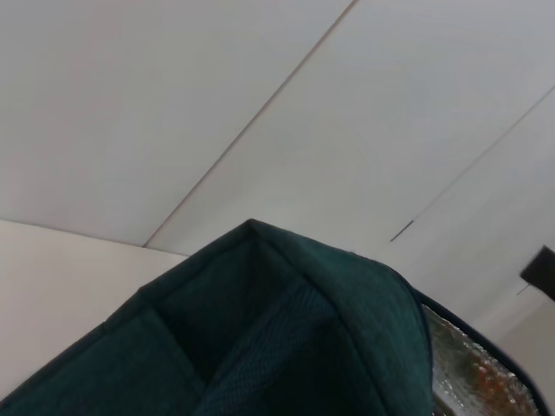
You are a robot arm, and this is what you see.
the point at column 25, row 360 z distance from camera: 12.9 in
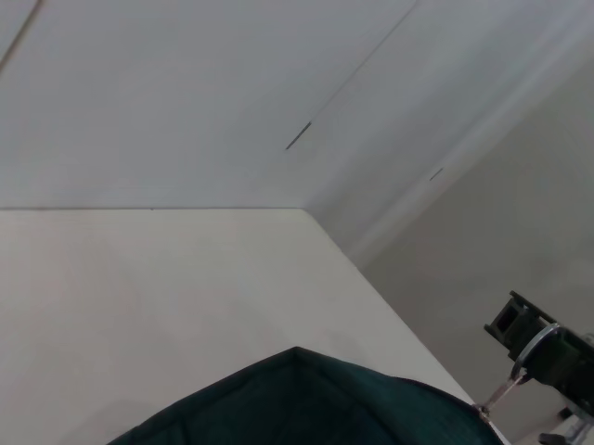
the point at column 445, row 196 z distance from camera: 66.5 in
